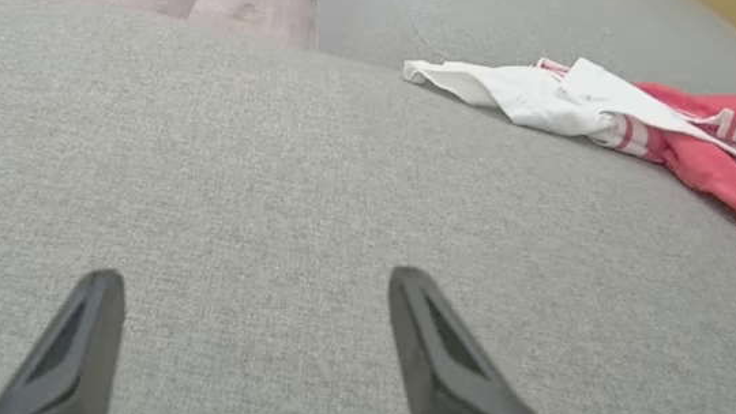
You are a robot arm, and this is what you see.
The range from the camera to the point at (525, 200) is 308mm.
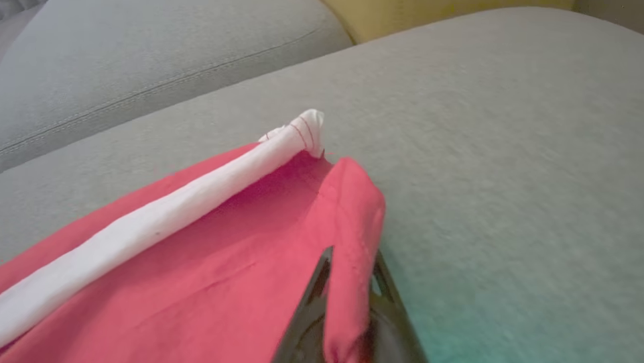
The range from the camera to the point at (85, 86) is 430mm.
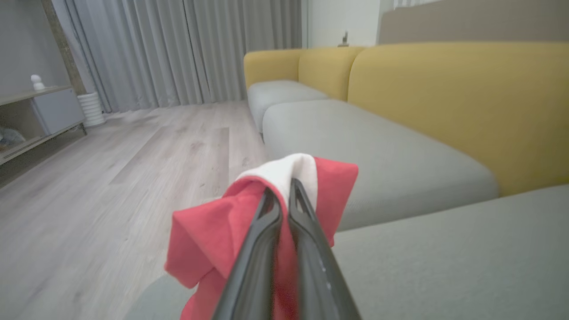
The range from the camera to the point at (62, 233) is 958mm.
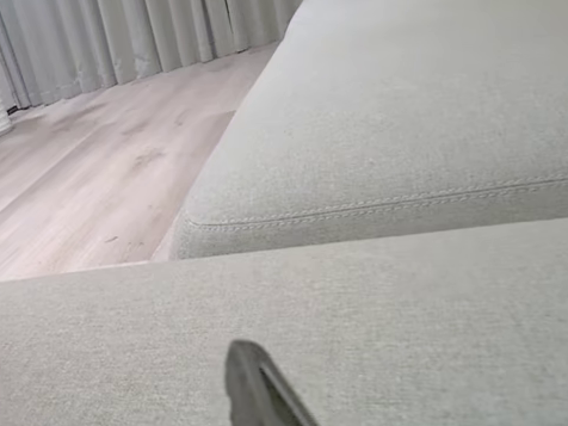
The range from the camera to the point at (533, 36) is 799mm.
